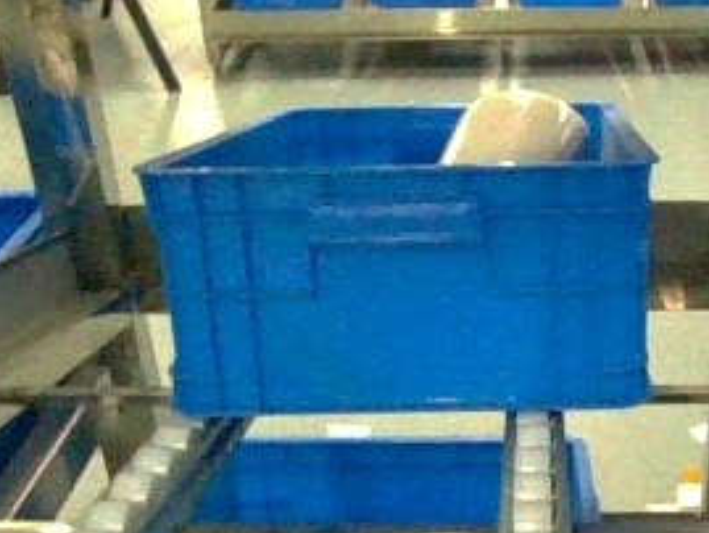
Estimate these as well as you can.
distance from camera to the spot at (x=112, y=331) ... 109.1 cm
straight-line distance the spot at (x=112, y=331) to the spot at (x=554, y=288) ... 56.1 cm
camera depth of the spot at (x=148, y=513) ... 62.1 cm
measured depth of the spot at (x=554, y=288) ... 65.7 cm
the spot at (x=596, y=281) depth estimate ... 65.3 cm
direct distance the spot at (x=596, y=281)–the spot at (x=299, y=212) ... 18.5 cm
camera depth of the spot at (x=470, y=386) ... 68.3 cm
